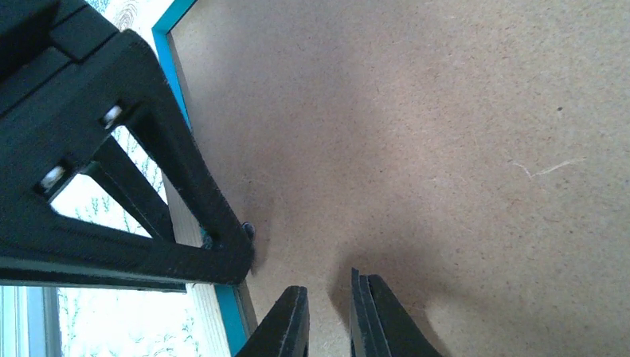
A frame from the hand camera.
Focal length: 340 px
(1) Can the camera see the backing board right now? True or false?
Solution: true
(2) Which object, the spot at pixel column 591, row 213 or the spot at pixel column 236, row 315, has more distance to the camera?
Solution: the spot at pixel column 236, row 315
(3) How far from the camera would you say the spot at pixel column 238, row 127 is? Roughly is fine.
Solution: 15cm
